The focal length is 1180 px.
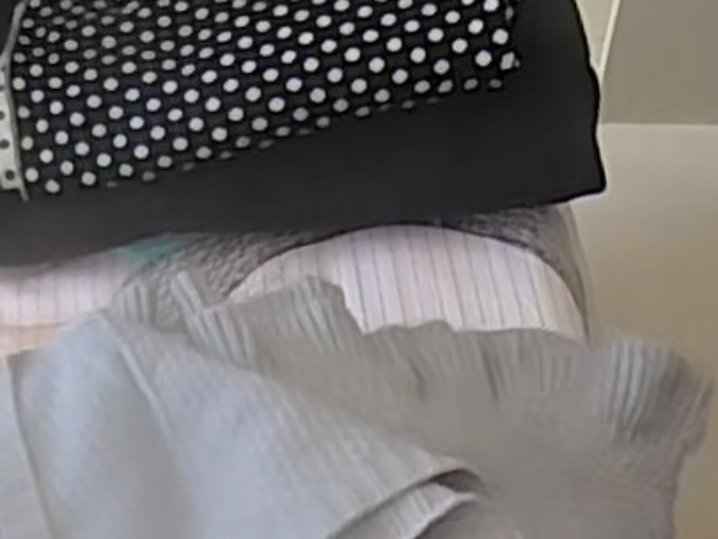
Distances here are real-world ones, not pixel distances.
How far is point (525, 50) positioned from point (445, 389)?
0.662 ft

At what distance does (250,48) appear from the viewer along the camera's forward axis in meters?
0.652

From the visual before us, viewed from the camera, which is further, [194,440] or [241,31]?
[241,31]

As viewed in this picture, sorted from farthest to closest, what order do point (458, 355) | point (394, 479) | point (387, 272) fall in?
point (387, 272)
point (458, 355)
point (394, 479)

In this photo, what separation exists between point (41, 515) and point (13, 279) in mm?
211

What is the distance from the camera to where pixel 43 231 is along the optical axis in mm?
656

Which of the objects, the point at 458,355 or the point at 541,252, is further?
the point at 541,252

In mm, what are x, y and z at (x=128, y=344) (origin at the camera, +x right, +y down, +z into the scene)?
(-107, 35, 540)

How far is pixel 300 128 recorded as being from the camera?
65.0 cm

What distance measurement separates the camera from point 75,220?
0.657 meters

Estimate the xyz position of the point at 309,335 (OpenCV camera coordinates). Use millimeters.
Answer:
(-25, 32, 574)

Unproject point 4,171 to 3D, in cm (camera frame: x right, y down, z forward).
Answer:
(-20.0, -5.6, 64.9)

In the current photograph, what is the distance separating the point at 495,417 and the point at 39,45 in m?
0.335

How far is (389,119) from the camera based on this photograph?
2.176ft

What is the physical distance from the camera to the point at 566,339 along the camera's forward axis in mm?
673

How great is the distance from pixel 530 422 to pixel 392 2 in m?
0.240

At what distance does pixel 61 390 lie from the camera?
554 millimetres

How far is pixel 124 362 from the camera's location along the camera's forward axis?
0.537 meters

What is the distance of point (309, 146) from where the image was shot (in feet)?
2.176

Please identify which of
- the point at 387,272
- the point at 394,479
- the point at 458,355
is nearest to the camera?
the point at 394,479

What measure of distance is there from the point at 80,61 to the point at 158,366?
219 millimetres

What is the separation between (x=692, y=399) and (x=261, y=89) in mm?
285
